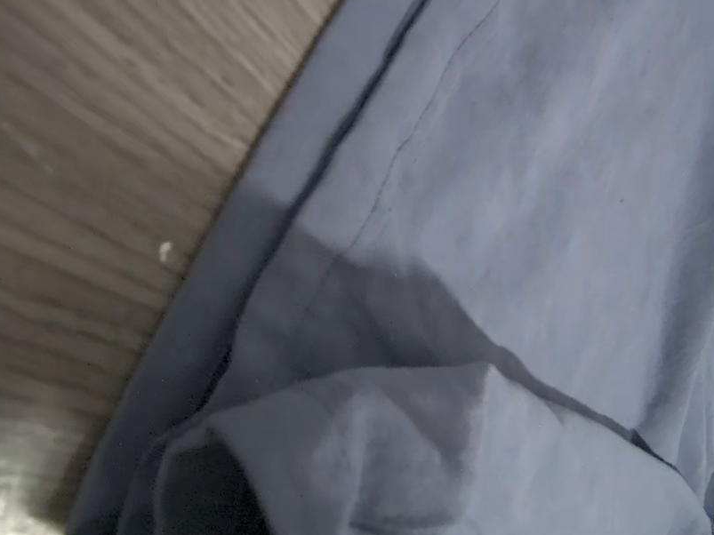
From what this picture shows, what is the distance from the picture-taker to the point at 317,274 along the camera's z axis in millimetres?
125

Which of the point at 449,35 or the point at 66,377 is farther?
the point at 449,35

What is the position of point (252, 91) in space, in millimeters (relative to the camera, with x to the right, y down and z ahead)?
(-19, -30, 107)

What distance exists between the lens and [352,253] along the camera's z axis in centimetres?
12.9

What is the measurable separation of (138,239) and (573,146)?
13.1 centimetres

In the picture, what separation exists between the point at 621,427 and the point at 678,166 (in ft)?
0.366

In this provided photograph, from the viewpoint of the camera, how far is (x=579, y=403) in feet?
0.791

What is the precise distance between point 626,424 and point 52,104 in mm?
281

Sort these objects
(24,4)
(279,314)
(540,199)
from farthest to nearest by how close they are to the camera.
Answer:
(540,199), (279,314), (24,4)

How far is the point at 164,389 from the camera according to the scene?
109 millimetres

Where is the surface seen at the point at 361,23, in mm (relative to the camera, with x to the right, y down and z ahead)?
(1, -47, 121)

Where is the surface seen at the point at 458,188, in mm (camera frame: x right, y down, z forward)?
(24, -18, 145)

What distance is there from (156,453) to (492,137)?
10.1 cm

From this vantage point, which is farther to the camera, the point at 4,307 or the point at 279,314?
the point at 279,314

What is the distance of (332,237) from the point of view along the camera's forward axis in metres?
0.125

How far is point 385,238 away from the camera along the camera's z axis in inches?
5.26

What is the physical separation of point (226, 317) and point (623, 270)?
0.572 feet

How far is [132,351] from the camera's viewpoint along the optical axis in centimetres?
10.3

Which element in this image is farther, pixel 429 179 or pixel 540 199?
pixel 540 199

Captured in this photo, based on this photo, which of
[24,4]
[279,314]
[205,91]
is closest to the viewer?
[24,4]

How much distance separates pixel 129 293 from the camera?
0.326ft

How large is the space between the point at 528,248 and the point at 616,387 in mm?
123

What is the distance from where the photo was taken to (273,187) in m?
0.115
